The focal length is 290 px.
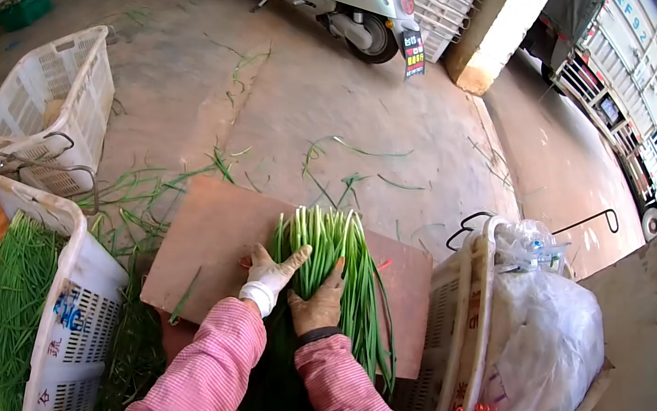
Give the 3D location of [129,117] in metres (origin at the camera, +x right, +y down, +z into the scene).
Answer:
(-0.789, -0.384, 0.920)

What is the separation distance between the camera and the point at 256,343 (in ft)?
1.073

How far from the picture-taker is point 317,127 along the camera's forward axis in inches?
46.68

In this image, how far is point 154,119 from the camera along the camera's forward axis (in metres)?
0.939

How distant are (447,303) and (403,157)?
2.492ft

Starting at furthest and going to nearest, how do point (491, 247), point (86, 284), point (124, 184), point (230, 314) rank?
point (124, 184), point (491, 247), point (86, 284), point (230, 314)

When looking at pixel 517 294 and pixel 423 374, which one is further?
pixel 423 374

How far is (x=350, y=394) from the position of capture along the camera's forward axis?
32.5 centimetres

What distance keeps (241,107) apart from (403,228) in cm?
82.6

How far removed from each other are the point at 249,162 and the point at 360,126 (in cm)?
54.8

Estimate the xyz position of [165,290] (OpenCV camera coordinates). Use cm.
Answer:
(-29.7, 15.4, 44.5)

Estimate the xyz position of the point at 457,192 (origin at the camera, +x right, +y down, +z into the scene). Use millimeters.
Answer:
(625, -71, 1277)

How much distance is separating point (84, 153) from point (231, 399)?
86.7 centimetres

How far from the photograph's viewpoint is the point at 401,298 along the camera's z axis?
590 mm

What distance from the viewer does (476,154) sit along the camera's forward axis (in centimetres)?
149.0

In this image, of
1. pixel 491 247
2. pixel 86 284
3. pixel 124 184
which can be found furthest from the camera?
pixel 124 184

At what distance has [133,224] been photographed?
2.417 feet

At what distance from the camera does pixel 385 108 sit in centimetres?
140.9

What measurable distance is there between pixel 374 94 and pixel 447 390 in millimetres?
1387

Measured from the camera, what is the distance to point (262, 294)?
14.64 inches

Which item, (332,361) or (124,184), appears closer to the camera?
(332,361)

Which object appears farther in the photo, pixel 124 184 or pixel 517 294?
pixel 124 184

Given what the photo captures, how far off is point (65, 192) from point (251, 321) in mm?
877
